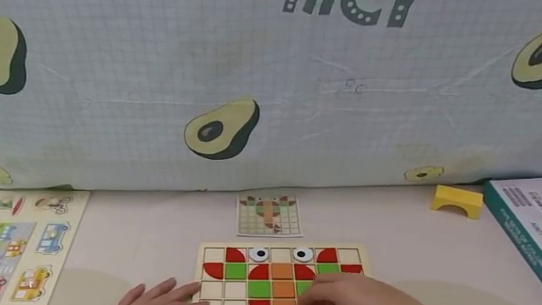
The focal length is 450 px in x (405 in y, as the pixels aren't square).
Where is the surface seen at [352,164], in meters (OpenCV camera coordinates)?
(0.109, 0.019, 0.627)

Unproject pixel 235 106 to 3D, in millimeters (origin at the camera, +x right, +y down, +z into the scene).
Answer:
(-42, -60, 541)

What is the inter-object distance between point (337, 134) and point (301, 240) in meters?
0.16

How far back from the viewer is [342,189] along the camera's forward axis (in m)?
0.69

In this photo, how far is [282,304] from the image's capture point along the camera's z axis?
0.52 metres

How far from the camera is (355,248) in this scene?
596 millimetres

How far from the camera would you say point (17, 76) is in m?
0.50

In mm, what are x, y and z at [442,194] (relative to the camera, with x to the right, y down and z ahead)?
(239, 68, 661)

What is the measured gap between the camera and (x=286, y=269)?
1.842 ft

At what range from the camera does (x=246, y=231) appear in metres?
0.62

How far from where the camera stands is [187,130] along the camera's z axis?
1.823ft

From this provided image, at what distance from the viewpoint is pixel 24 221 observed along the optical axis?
59.9 cm

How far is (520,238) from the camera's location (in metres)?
0.61

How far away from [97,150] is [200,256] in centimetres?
20.4

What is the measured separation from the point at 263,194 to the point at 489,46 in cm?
34.4
